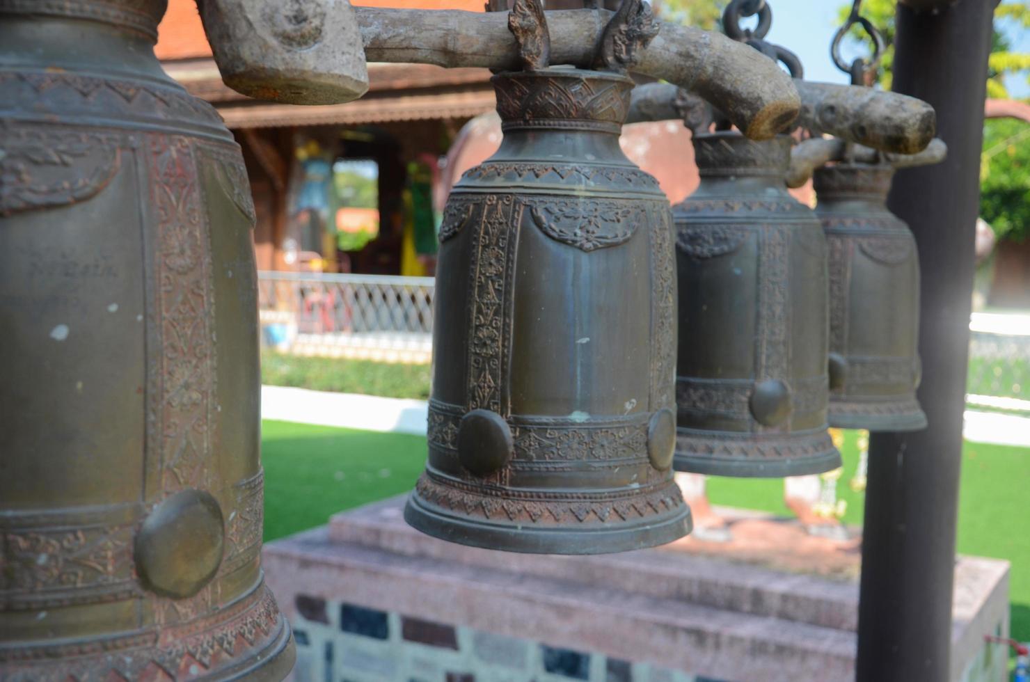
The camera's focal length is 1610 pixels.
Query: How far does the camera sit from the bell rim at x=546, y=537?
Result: 1.98 m.
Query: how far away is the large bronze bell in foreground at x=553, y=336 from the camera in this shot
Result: 1.99 m.
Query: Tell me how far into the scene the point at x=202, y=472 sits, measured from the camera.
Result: 1.55 m.
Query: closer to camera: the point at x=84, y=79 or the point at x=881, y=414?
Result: The point at x=84, y=79.
